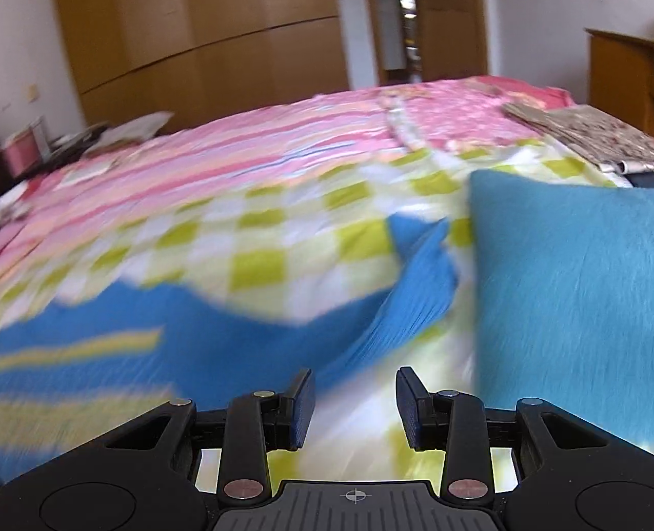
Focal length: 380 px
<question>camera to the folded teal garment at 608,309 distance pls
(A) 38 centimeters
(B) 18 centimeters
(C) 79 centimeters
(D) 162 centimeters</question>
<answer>B</answer>
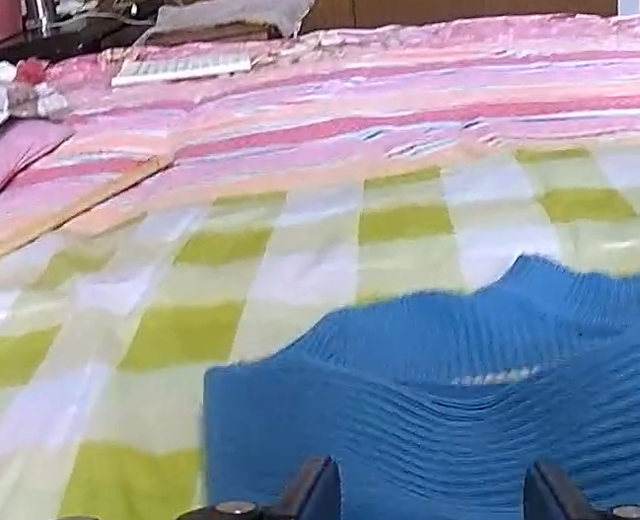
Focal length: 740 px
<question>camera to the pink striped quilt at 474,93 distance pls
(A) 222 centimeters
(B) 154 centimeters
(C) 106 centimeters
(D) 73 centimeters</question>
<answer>D</answer>
